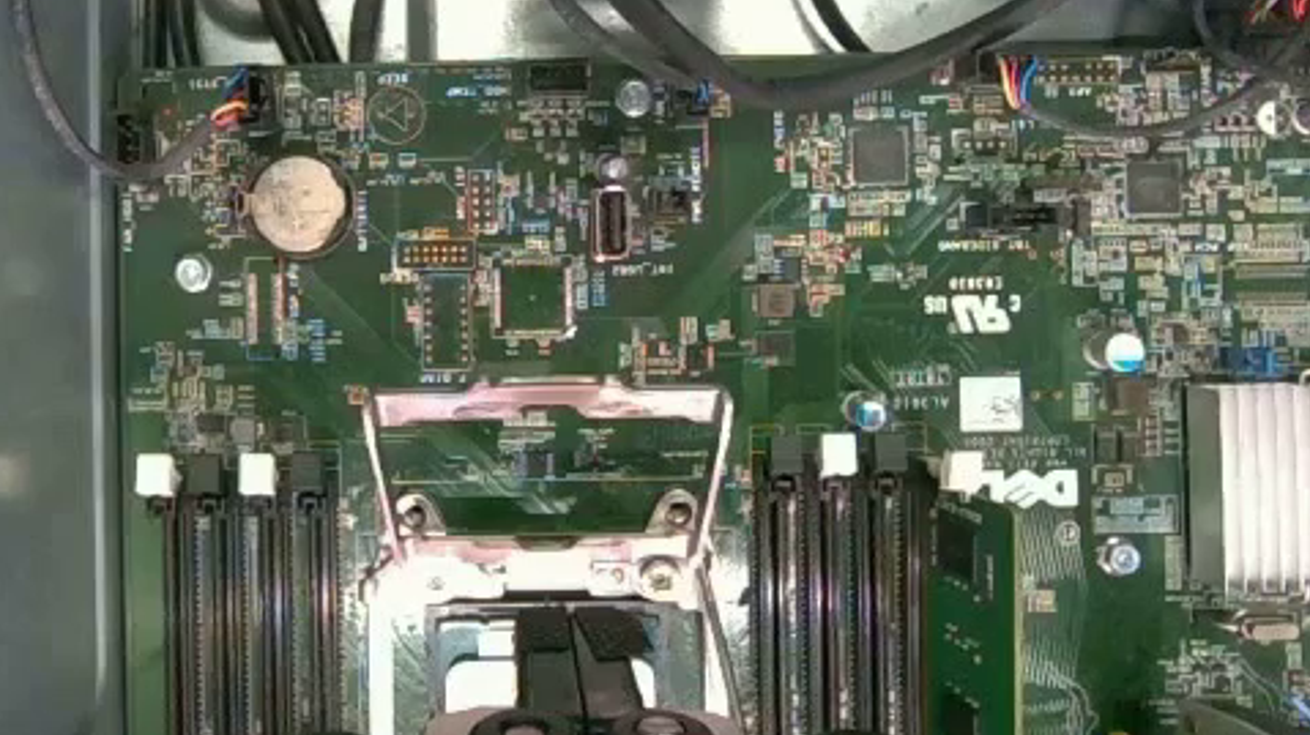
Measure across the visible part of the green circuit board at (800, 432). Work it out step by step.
Real span ~ 22.4 cm
Opposite edges: (123, 430), (1182, 434)
Span in the image = sqrt((1182 - 123)**2 + (434 - 430)**2) = 1059 px
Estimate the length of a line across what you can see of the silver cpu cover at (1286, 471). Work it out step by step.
Real span ~ 4.2 cm
Opposite edges: (1286, 386), (1286, 594)
Span in the image = 594 - 386 = 208 px
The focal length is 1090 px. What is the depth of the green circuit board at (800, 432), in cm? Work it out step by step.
Distance = focal length * real span / span in the image = 1090 * 22.4 / 1059 = 23.1 cm
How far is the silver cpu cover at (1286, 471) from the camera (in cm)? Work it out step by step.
Distance = focal length * real span / span in the image = 1090 * 4.2 / 208 = 22.0 cm
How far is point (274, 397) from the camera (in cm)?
23.1
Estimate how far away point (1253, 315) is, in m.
0.23
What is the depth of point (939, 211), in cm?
22.9
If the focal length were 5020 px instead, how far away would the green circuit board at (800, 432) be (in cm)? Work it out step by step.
Distance = focal length * real span / span in the image = 5020 * 22.4 / 1059 = 106.2 cm
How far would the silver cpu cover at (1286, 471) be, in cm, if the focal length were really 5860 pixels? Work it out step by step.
Distance = focal length * real span / span in the image = 5860 * 4.2 / 208 = 118.3 cm
